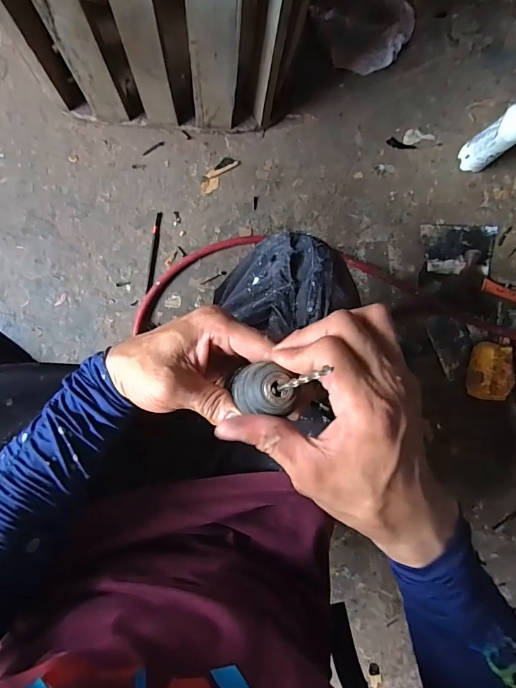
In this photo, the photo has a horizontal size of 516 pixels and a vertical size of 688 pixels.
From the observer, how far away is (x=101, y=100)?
0.651 meters

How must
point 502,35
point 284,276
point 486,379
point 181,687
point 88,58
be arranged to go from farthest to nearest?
point 502,35 → point 486,379 → point 88,58 → point 284,276 → point 181,687

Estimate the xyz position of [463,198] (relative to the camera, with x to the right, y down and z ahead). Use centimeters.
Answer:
(38.2, -27.1, 78.2)

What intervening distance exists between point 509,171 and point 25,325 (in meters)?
0.920

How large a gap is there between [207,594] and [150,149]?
695 millimetres

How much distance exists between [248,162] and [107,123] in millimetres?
253

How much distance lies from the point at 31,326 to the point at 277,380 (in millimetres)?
598

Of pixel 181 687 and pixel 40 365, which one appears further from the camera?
pixel 40 365

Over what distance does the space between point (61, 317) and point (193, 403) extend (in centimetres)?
52.4

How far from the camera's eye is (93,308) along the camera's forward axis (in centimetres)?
70.5

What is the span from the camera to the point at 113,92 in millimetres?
630

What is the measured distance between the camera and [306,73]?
75.6 cm

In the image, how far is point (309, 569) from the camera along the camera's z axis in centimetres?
39.4

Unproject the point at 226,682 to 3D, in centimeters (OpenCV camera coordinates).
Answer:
(-1.9, 20.3, 24.2)

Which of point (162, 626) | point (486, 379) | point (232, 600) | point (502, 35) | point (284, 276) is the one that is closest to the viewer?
point (162, 626)

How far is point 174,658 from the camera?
0.816 ft

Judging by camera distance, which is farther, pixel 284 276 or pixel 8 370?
pixel 284 276

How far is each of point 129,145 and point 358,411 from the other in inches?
27.32

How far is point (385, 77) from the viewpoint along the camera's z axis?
0.774 meters

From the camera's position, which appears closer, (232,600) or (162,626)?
(162,626)

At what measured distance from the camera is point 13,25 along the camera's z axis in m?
0.520

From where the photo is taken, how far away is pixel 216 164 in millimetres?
742

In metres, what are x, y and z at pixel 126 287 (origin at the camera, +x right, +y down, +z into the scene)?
(-0.230, -0.098, 0.713)
